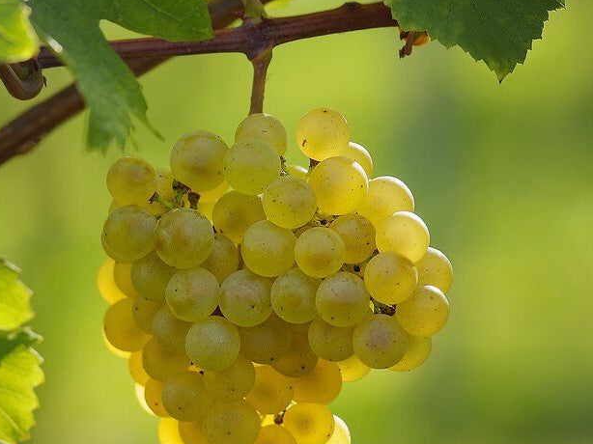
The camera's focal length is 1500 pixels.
1. The single grape at (338, 184): how wide in m? Tell me briefly.
Just about 0.014 meters.
